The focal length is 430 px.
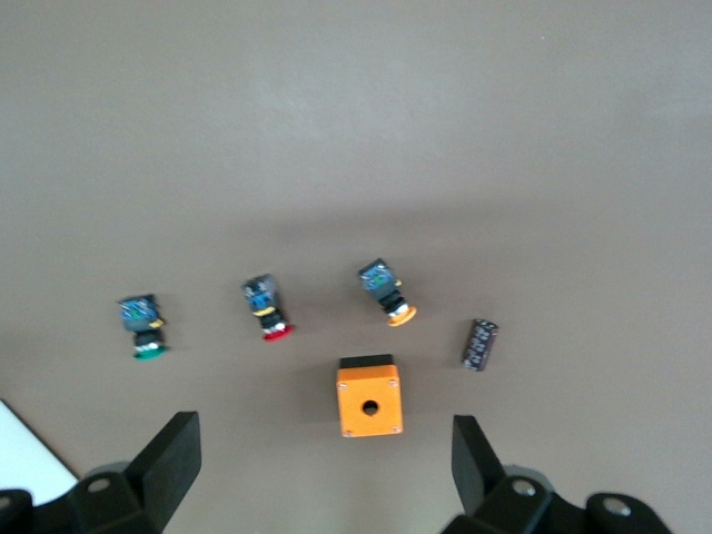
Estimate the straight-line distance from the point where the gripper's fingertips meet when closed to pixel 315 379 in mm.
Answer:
426

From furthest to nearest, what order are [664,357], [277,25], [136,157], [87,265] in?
[664,357] → [87,265] → [136,157] → [277,25]

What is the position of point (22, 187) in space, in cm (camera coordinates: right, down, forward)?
(-39.7, -9.6, 50.4)

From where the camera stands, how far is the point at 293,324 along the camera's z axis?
21.88 inches

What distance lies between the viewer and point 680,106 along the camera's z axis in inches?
19.56

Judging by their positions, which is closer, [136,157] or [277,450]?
[136,157]

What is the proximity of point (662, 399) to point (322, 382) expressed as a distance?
1.562ft

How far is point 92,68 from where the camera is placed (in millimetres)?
473

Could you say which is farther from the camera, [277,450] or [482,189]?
[277,450]

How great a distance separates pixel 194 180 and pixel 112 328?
0.224 m

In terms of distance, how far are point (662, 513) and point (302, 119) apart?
0.770 meters

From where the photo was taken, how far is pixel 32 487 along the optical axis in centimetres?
57.1

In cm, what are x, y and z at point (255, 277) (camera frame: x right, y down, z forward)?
(-12.9, 1.1, 53.9)

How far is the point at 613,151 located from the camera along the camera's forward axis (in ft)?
1.668

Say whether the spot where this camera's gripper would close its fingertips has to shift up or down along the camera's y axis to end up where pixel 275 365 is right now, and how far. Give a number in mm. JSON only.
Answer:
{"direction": "down", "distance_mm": 69}

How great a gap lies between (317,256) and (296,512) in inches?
15.42

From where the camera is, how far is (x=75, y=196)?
20.01 inches

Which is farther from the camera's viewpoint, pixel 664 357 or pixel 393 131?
pixel 664 357

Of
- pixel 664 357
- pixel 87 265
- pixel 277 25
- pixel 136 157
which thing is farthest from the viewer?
pixel 664 357

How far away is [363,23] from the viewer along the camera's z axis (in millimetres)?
467

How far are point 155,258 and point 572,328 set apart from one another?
0.543 m

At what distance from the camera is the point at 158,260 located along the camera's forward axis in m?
0.531

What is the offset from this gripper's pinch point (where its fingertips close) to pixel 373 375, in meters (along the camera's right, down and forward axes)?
(0.028, 0.070, 0.359)

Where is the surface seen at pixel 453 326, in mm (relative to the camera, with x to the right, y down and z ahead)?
(123, 75, 562)

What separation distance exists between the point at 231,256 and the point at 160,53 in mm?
238

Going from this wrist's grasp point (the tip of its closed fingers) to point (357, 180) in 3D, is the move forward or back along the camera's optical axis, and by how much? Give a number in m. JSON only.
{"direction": "forward", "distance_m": 0.347}

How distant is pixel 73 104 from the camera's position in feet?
1.581
